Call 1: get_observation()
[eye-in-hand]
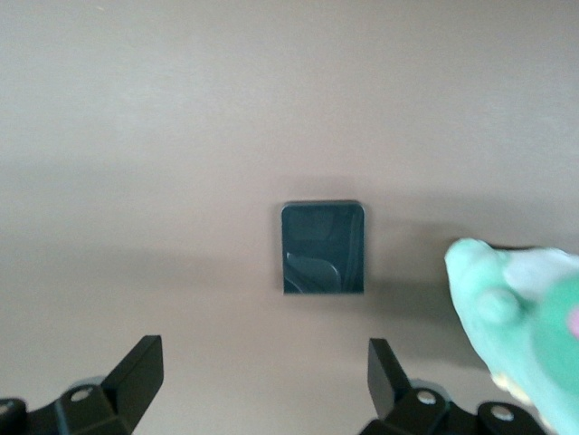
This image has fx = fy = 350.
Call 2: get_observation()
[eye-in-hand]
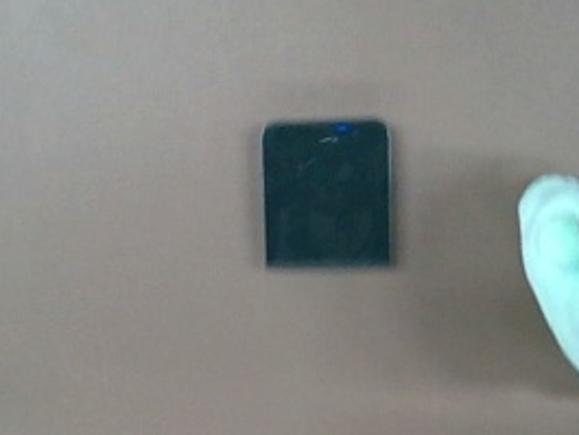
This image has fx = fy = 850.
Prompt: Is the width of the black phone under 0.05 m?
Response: No.

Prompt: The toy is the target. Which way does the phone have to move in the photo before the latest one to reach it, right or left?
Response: right

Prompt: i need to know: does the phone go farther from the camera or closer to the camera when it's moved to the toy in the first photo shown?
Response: closer

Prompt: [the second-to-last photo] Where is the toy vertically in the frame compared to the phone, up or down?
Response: down

